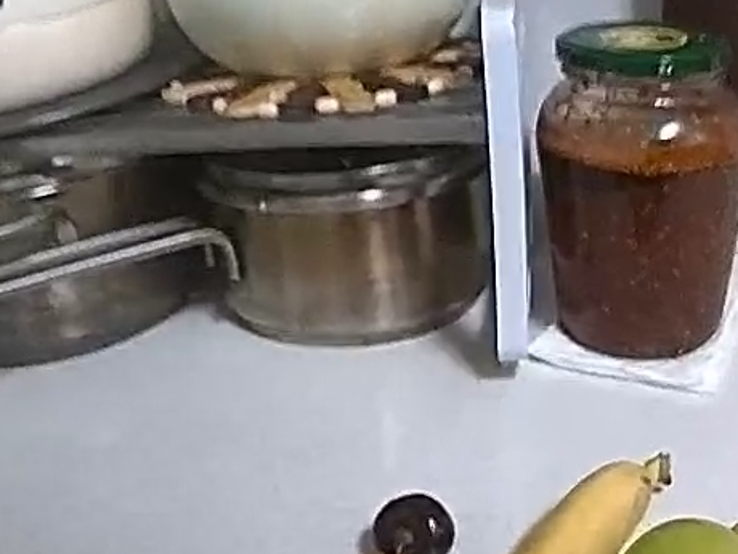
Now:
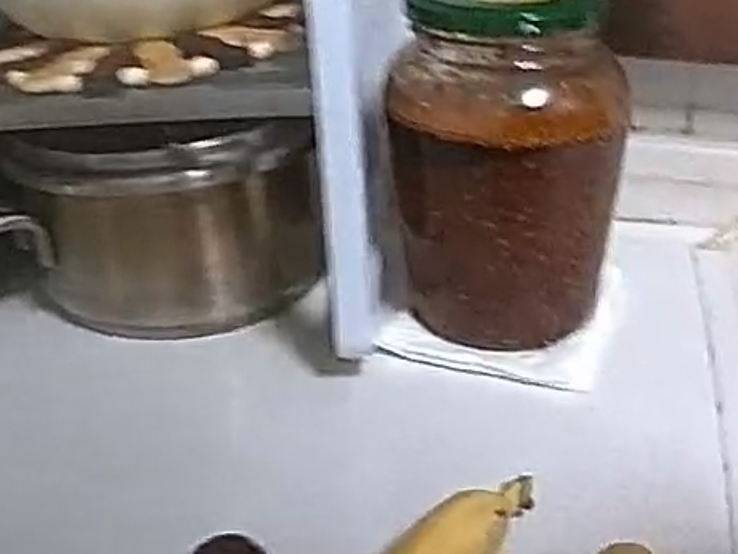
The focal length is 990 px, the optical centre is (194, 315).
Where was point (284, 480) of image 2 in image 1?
[445, 468]
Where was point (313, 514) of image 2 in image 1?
[472, 495]
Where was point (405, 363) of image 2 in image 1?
[553, 370]
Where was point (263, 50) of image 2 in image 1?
[436, 86]
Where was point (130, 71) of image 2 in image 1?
[323, 101]
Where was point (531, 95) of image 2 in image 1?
[667, 129]
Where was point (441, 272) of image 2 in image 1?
[587, 289]
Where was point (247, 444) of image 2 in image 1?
[417, 433]
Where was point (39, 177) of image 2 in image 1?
[231, 195]
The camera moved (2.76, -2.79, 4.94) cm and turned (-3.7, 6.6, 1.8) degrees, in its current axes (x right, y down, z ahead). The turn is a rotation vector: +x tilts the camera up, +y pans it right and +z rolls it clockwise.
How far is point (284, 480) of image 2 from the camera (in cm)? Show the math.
Same point in image 1: (445, 468)
Lens distortion: too large to triangulate
Depth ≈ 35.4 cm
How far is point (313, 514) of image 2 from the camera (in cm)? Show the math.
Same point in image 1: (472, 495)
Lens distortion: too large to triangulate
Depth ≈ 33.5 cm
